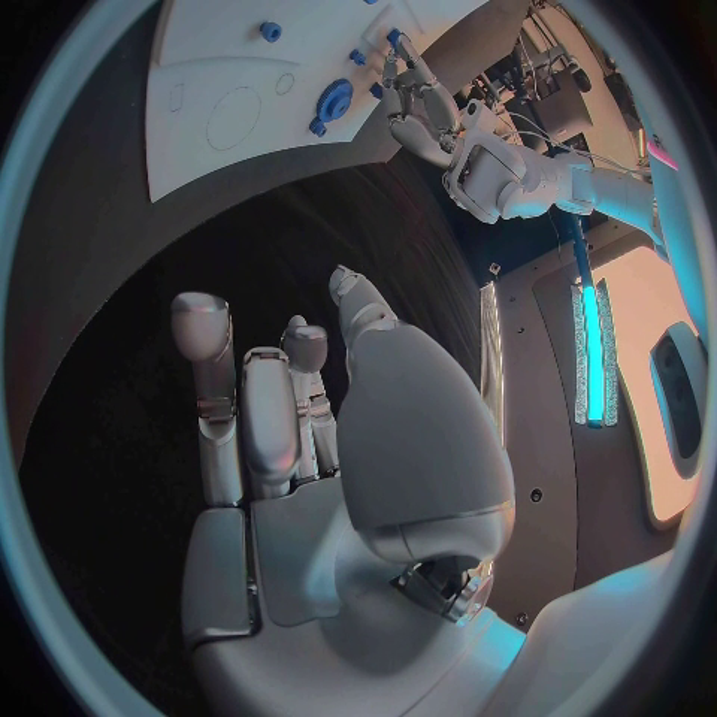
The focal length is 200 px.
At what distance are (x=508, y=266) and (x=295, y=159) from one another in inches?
135.25

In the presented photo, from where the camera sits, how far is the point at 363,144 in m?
0.40

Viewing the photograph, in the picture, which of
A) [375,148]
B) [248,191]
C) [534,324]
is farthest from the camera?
[534,324]

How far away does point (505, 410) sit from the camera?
1476mm

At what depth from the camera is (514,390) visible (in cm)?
149.8

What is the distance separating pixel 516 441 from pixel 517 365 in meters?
0.69

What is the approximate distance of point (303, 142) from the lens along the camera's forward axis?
24.7 cm

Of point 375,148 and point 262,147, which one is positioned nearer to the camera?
point 262,147

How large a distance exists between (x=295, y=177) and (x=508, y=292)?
10.179 feet

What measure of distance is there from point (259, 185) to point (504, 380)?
7.187ft

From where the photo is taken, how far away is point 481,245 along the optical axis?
95.08 inches

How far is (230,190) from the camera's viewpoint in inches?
8.42

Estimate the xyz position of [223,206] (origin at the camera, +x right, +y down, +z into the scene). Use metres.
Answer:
(-0.190, -0.179, 0.228)

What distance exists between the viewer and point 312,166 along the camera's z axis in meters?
0.34

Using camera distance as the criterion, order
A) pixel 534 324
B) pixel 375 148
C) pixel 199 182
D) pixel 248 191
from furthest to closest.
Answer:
1. pixel 534 324
2. pixel 375 148
3. pixel 248 191
4. pixel 199 182

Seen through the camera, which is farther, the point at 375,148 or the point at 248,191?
the point at 375,148

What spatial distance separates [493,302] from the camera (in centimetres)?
241.4

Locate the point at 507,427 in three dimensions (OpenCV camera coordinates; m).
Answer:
(1.307, 0.472, 1.376)

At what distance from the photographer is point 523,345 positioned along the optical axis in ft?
5.46

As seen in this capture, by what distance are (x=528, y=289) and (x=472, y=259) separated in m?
0.88

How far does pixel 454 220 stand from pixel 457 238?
216mm

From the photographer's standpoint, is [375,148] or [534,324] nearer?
[375,148]

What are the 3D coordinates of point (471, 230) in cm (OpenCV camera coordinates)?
(167.7, -145.0, 235.2)
